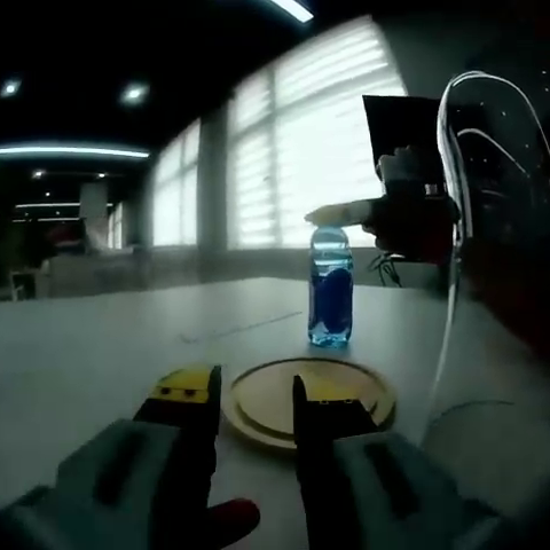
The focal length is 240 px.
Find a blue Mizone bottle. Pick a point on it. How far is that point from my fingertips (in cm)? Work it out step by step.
Where the fingertips would meet: pixel (262, 360), depth ≈ 12.4 cm
Blue Mizone bottle: pixel (330, 285), depth ≈ 33.4 cm
Forward = object depth - fingertip depth = 33.4 - 12.4 = 21.0 cm
Right of the fingertips ≈ 9.2 cm
Down from the fingertips ≈ -2.3 cm
Total distance = sqrt(forward^2 + right^2 + down^2) = sqrt(21.0^2 + 9.2^2 + (-2.3)^2) = 23.0 cm
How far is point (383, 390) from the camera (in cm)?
19.7
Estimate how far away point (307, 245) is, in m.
1.680
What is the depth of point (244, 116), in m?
2.121
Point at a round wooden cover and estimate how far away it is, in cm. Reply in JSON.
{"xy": [258, 400], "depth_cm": 20.1}
